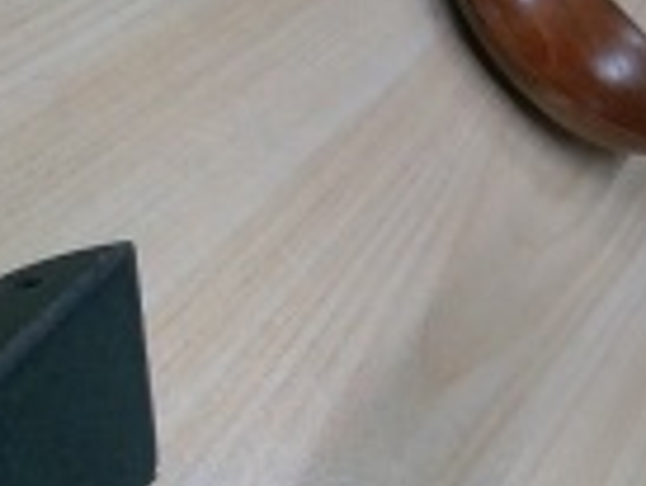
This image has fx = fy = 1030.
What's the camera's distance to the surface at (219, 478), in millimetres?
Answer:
134 mm
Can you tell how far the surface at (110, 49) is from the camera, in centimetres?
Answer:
15.5 cm
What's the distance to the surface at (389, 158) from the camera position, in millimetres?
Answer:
174 mm
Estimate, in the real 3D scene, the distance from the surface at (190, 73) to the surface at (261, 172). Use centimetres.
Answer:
1.8 cm
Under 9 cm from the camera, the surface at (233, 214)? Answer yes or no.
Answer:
no
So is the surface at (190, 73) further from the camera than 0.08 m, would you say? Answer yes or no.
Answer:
yes
